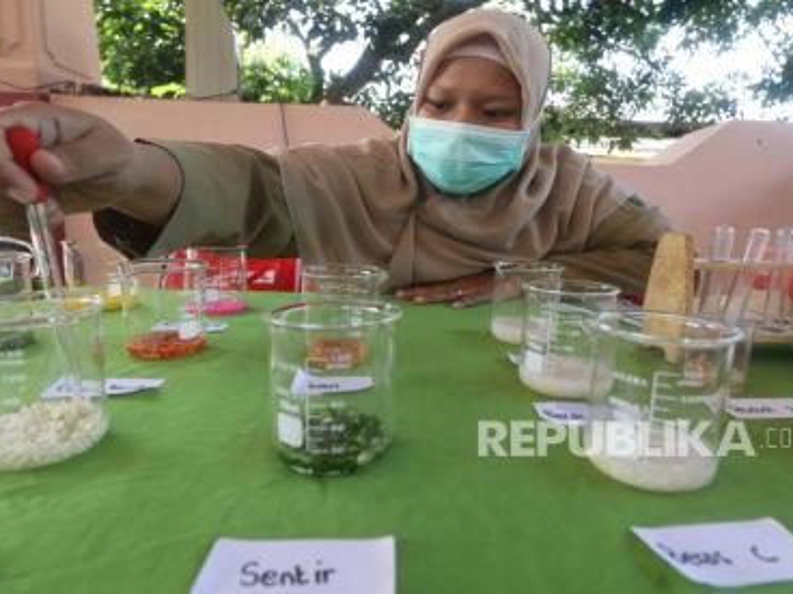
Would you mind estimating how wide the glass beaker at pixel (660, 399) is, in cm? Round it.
7 centimeters
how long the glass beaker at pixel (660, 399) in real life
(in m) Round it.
0.10 meters
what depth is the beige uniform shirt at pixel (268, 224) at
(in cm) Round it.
83 centimeters
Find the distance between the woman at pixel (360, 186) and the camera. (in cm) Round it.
91 centimeters
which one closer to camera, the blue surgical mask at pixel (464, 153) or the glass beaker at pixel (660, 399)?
The glass beaker
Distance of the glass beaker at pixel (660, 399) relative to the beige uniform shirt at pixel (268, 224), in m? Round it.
0.53 meters
